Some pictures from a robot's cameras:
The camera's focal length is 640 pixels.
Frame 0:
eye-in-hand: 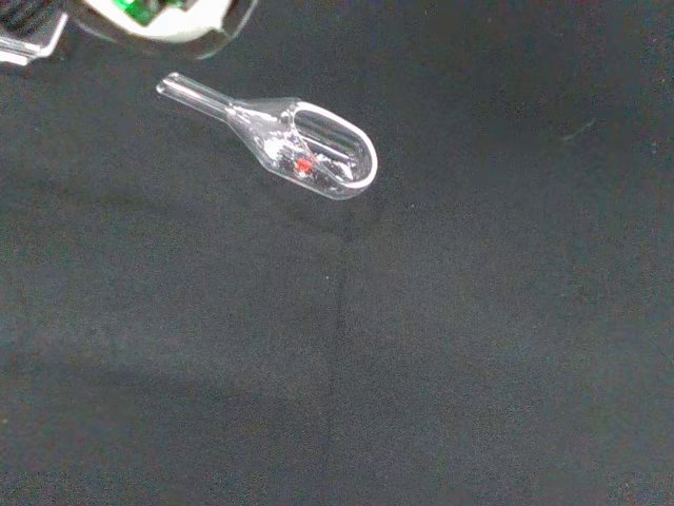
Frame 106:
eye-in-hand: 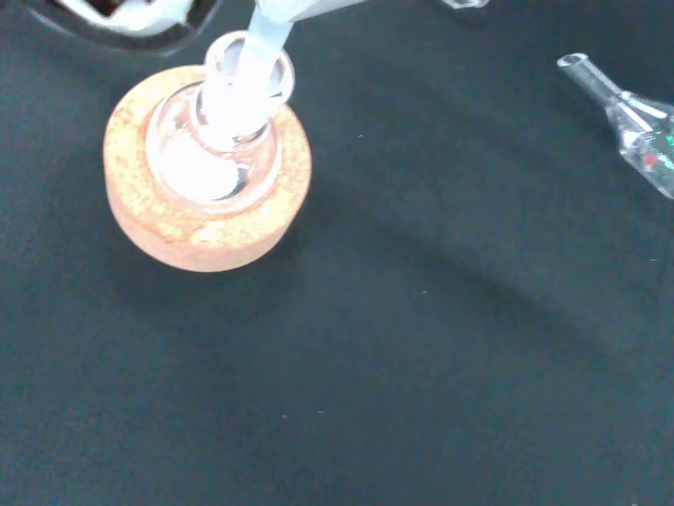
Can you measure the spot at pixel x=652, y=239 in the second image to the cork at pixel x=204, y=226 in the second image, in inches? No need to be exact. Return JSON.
{"result_in": 10}
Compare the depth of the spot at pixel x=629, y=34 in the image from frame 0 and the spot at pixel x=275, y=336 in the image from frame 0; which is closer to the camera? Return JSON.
{"result": "spot at pixel x=275, y=336 in the image from frame 0"}
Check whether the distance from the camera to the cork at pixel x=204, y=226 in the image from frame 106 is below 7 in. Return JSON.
{"result": false}
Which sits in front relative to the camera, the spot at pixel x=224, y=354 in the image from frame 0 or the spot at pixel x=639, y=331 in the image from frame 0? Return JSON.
{"result": "spot at pixel x=224, y=354 in the image from frame 0"}
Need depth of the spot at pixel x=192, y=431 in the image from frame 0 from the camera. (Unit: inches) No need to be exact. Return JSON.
{"result_in": 10}
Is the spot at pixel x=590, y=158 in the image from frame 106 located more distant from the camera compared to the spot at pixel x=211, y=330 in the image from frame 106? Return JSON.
{"result": true}
